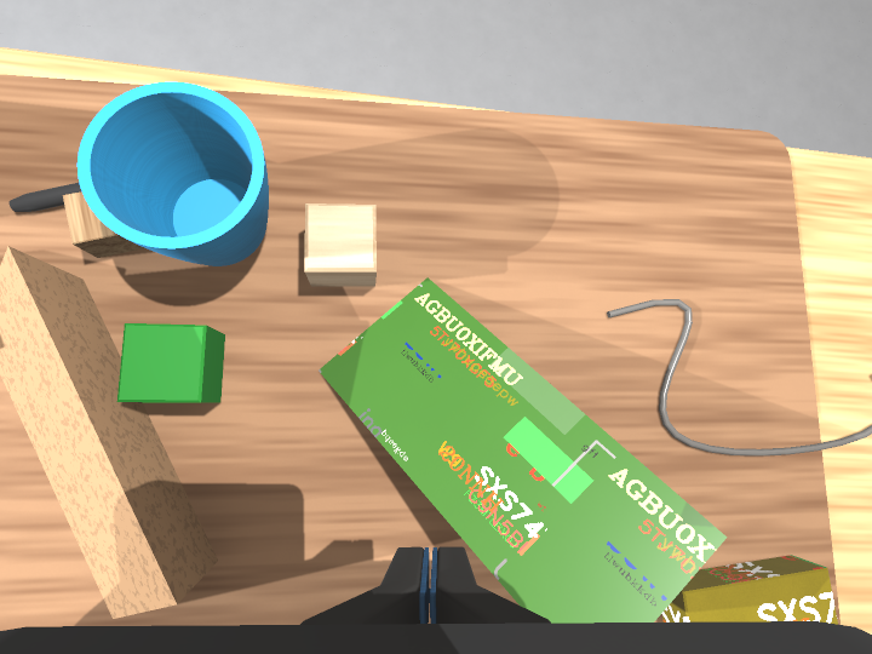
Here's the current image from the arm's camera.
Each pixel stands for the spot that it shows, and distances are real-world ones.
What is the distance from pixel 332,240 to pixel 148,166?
8.1 centimetres.

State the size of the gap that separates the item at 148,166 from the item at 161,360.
2.6 centimetres.

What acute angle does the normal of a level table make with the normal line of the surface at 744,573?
90 deg.

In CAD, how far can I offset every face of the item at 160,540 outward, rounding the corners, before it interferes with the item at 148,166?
3.3 centimetres.

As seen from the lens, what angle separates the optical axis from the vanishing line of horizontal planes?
79 deg.

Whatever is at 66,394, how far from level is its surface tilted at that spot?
48 deg.

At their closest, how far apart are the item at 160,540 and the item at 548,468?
7.4 centimetres.

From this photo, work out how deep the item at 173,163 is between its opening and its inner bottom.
5.6 centimetres.

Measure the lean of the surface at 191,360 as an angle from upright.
90 deg.

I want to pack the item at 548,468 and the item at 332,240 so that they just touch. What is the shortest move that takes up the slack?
1.3 centimetres.

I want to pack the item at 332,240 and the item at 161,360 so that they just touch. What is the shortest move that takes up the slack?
4.4 centimetres.

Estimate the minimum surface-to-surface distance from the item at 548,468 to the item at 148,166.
6.1 centimetres.

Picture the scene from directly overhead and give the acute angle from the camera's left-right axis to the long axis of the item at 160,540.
62 deg.

